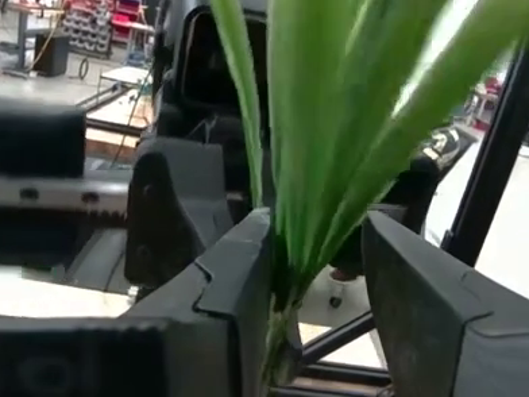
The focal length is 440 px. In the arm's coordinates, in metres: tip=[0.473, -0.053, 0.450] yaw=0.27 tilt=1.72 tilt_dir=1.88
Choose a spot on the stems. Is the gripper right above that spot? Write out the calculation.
Stems: at (301, 182)
Where the gripper would land: (294, 345)
Gap right in the picture ~ -0.010 m
Gap up in the picture ~ -0.018 m (as if seen from straight overhead; perspective puts the point's pixel above the landing spot)
Picture right, in the arm's axes = (cos(yaw), sin(yaw)) = (cos(0.27), sin(0.27)) = (0.964, 0.267)
Picture up, in the arm's axes = (-sin(yaw), cos(yaw)) = (-0.267, 0.964)
Move = gap right * picture right + gap up * picture up = -0.010 * (0.964, 0.267) + (-0.018) * (-0.267, 0.964) = (-0.005, -0.020) m
Target = tip + move = (0.473, -0.053) + (-0.005, -0.020) = (0.468, -0.073) m
Distance to move = sqrt((-0.005)**2 + (-0.020)**2) = 0.021 m
Lined up (within 0.02 m)? 0.021 >= 0.02, so no
